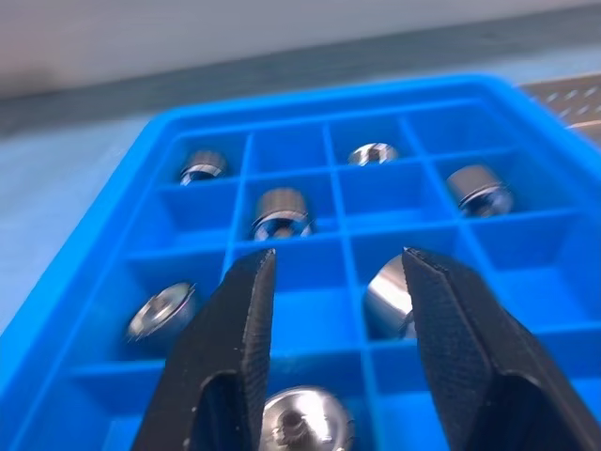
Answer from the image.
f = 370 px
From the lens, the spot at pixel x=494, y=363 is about 60 millimeters away.
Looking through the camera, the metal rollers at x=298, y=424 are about 114 millimeters away.
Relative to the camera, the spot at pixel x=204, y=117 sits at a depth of 252 millimeters.
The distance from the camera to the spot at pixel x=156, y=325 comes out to 153 millimeters.
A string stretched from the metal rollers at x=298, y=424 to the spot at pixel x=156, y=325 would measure 74 millimeters.
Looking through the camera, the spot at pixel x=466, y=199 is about 188 millimeters away.
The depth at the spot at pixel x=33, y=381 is 113 millimeters.
